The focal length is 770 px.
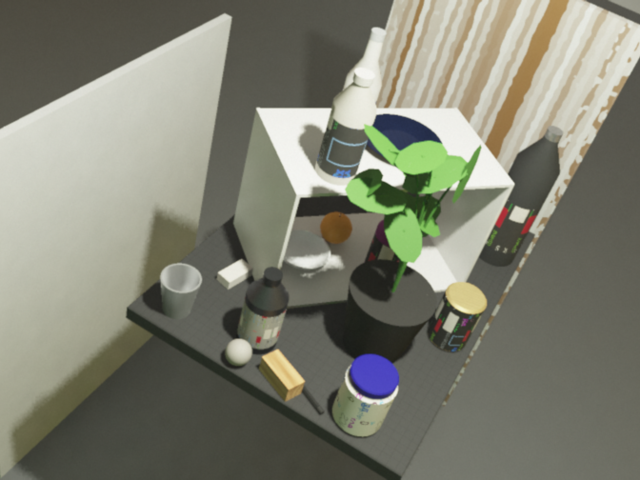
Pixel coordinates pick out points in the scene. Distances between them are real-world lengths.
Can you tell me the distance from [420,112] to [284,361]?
53.3 cm

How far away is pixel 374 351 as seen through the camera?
1273 millimetres

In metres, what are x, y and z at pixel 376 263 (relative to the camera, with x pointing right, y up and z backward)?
(0.095, -0.039, -1.302)

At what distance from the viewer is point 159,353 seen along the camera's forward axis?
2.296 metres

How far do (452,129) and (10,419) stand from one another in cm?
121.3

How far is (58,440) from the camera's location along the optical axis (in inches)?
79.65

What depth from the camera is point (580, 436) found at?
242.0 centimetres

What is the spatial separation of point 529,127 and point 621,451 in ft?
3.974

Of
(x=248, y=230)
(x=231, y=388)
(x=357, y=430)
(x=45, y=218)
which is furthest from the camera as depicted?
(x=231, y=388)

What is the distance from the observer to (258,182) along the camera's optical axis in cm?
134.0

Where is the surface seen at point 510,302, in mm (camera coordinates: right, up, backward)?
(692, -227, -2809)

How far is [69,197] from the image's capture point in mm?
1574

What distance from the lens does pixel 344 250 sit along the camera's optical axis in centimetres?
150.3

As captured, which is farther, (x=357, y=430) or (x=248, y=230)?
(x=248, y=230)

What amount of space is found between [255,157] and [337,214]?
22.4 centimetres

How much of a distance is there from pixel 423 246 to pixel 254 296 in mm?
481

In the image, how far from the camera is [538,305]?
9.294ft

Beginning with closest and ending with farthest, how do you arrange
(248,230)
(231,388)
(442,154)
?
1. (442,154)
2. (248,230)
3. (231,388)

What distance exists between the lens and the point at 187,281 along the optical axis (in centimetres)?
129.8

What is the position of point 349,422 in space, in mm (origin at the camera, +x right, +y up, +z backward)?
(44, -278, -1180)

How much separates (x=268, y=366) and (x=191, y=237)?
1.069 metres

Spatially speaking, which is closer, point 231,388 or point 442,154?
point 442,154

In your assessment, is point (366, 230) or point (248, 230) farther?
point (366, 230)
